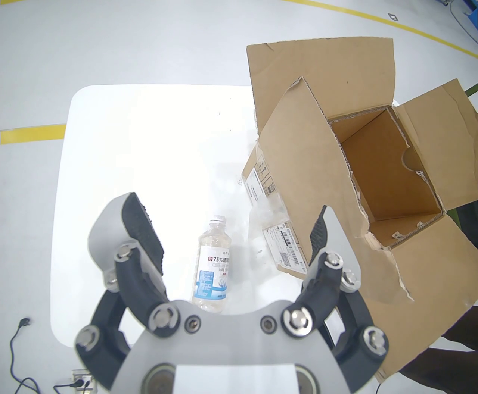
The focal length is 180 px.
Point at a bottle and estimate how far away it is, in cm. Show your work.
Position in the image: (210, 286)
Opposite edges: (196, 261), (228, 265)
Size in pixels = sqrt((228 - 196)**2 + (265 - 261)**2) = 32 px
Physical size ~ 5.8 cm
Depth = focal length * physical size / size in pixels = 180 * 5.8 / 32 = 32.6 cm
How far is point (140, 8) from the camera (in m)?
1.322
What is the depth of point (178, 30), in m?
1.315
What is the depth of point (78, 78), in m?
1.090
